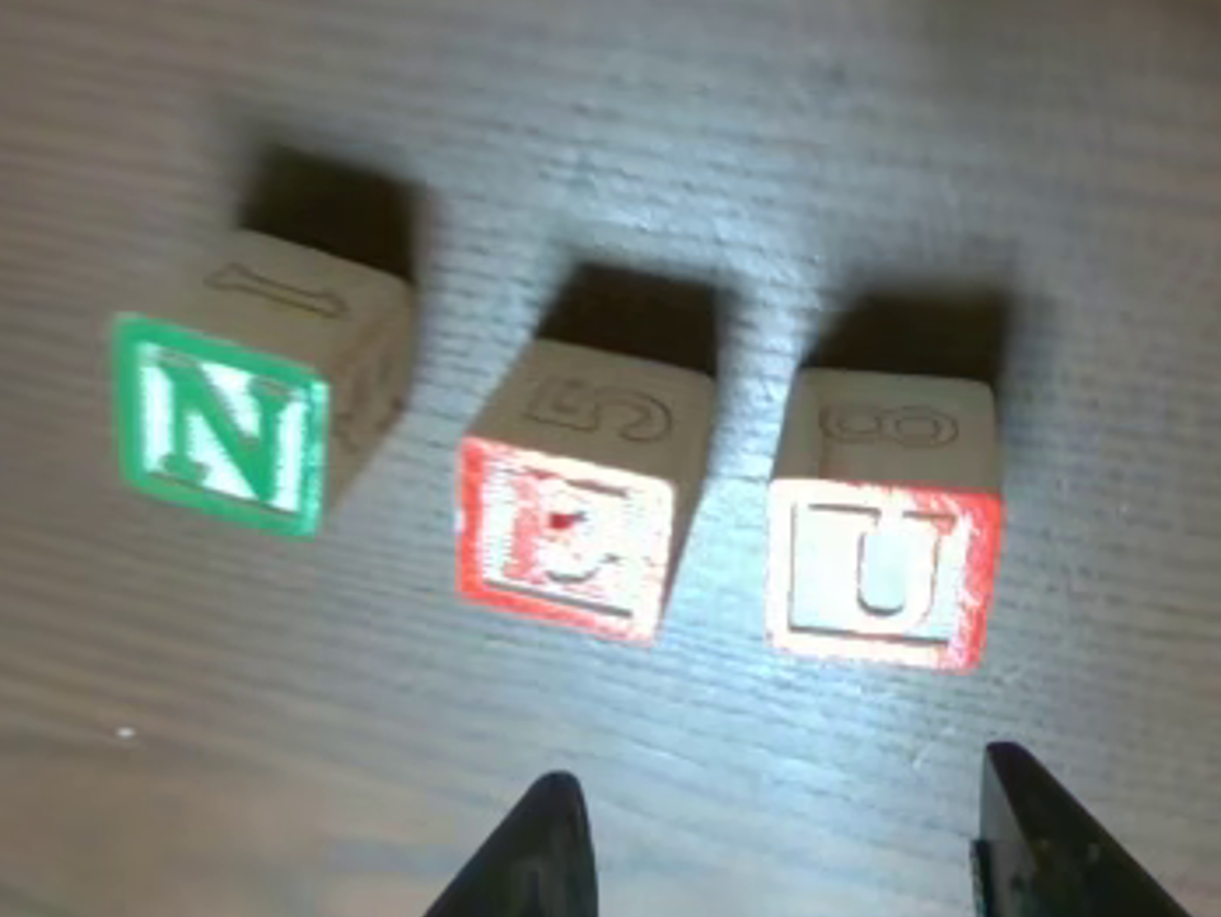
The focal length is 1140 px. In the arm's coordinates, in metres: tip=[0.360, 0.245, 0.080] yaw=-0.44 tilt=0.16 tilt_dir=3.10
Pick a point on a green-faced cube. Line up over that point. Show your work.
Green-faced cube: pixel (260, 369)
Going straight down, the gripper lands at: (818, 491)
Gap right in the picture ≈ -0.074 m
Gap up in the picture ≈ 0.012 m
Picture right, in the arm's axes = (cos(yaw), sin(yaw)) = (cos(-0.44), sin(-0.44)) = (0.905, -0.426)
Picture up, in the arm's axes = (-sin(yaw), cos(yaw)) = (0.426, 0.905)
Move = gap right · picture right + gap up · picture up = -0.074 · (0.905, -0.426) + 0.012 · (0.426, 0.905) = (-0.062, 0.042) m
Target = tip + move = (0.360, 0.245) + (-0.062, 0.042) = (0.298, 0.287) m
Distance to move = √((-0.062)² + 0.042²) = 0.075 m
Lined up to begin with (within 0.02 m)? 0.075 ≥ 0.02, so no
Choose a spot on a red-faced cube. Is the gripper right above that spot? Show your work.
Red-faced cube: pixel (890, 456)
Going straight down, the gripper lands at: (818, 491)
Gap right in the picture ≈ 0.009 m
Gap up in the picture ≈ 0.002 m
Picture right, in the arm's axes = (cos(yaw), sin(yaw)) = (cos(-0.44), sin(-0.44)) = (0.905, -0.426)
Picture up, in the arm's axes = (-sin(yaw), cos(yaw)) = (0.426, 0.905)
Move = gap right · picture right + gap up · picture up = 0.009 · (0.905, -0.426) + 0.002 · (0.426, 0.905) = (0.009, -0.002) m
Target = tip + move = (0.360, 0.245) + (0.009, -0.002) = (0.369, 0.243) m
Distance to move = √(0.009² + (-0.002)²) = 0.009 m
Lined up (within 0.02 m)? 0.009 < 0.02, so yes
